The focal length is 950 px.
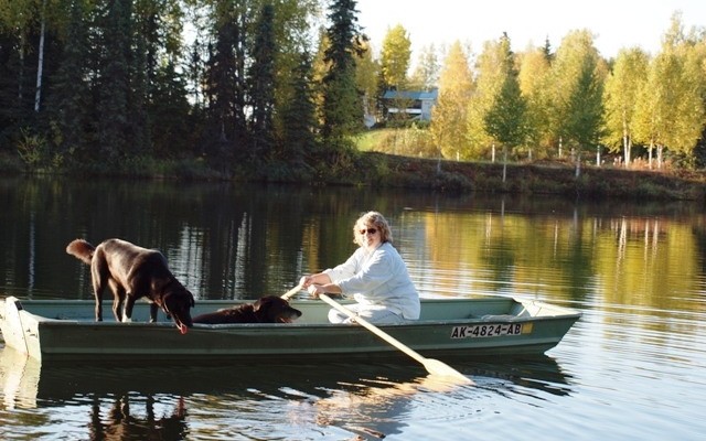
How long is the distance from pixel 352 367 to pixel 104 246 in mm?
3253

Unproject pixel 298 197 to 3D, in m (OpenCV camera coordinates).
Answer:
(-2.52, -1.04, 43.66)

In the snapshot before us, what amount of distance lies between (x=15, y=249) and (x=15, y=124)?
31722mm

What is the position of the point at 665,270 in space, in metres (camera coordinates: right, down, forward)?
(7.88, 1.26, 23.86)

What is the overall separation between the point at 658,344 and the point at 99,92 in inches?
1608

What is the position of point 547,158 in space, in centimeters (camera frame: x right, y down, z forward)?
(1414, -453, 6875)

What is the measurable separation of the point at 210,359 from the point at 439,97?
177 feet

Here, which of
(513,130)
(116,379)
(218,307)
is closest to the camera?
(116,379)

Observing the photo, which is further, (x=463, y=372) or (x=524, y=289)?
(x=524, y=289)

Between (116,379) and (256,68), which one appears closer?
(116,379)

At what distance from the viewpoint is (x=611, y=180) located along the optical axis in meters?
61.0

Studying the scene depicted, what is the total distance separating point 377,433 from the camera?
883 cm

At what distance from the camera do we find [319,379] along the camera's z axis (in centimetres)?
1079

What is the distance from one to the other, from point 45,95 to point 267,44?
40.9 feet

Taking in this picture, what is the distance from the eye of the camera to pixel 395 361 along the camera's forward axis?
11.8 m

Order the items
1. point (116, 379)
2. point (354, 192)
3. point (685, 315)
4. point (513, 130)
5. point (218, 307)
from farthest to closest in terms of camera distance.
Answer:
point (513, 130) → point (354, 192) → point (685, 315) → point (218, 307) → point (116, 379)

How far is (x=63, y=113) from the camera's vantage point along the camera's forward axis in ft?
158

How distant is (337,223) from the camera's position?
31484 mm

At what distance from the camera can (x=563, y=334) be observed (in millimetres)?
12766

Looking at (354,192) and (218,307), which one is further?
(354,192)

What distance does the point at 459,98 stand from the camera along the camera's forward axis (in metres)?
64.8

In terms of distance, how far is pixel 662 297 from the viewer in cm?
1906

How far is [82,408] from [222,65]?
45.4 m
